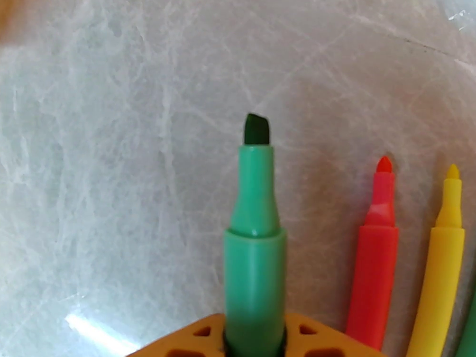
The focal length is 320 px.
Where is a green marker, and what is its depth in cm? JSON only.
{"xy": [255, 239], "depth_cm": 6.6}
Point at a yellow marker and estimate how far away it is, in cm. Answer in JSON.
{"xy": [444, 256], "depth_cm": 9.8}
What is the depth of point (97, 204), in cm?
11.6
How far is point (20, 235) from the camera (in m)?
0.11
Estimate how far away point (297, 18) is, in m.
0.13
